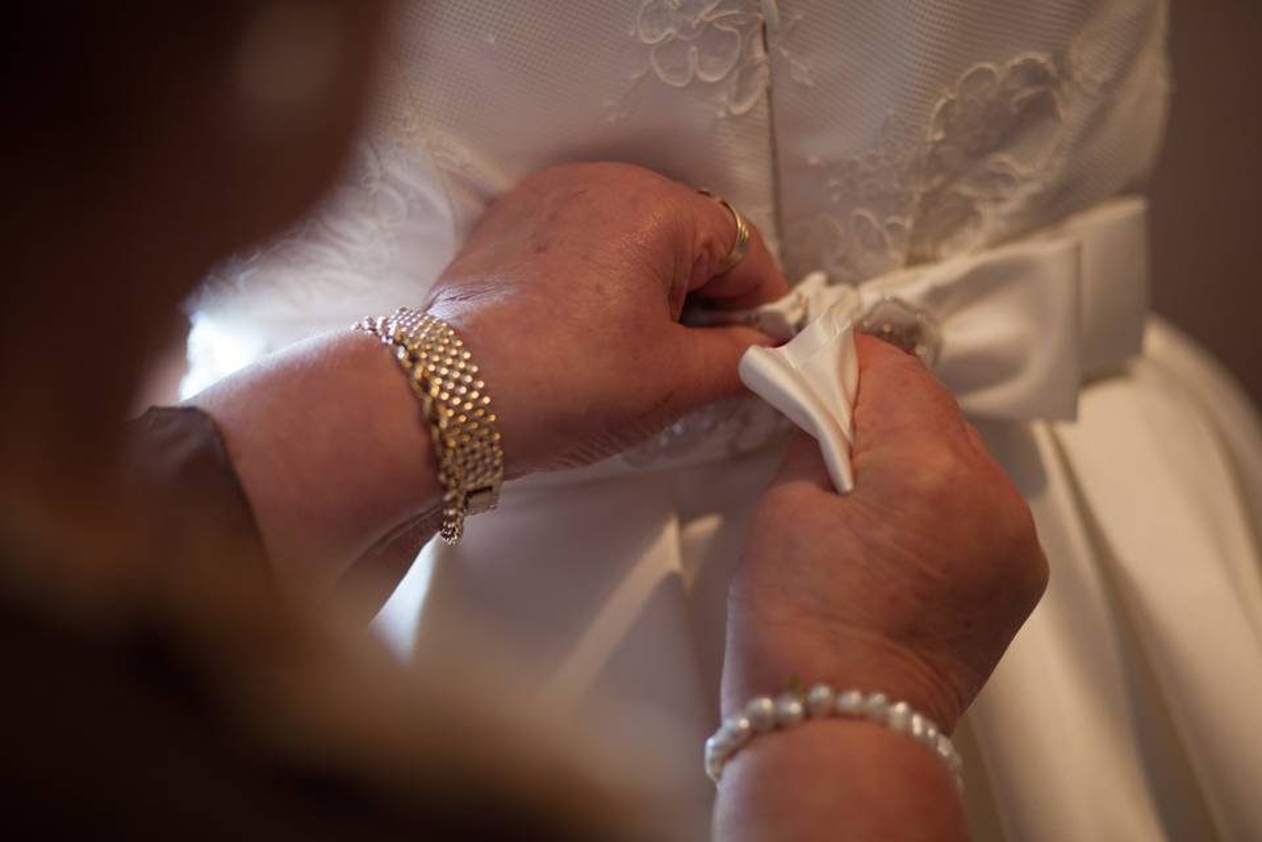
From this vantage point, how far off is the gold mesh bracelet seen at (447,411) in millimetres? Digits only. -> 382
Order the pearl bracelet seen at (819,711) and the gold ring by distance to the camera: which is closest? -> pearl bracelet
Could you check which is nearer to the camera, the point at (1124,637) or the point at (869,709)? -> point at (869,709)
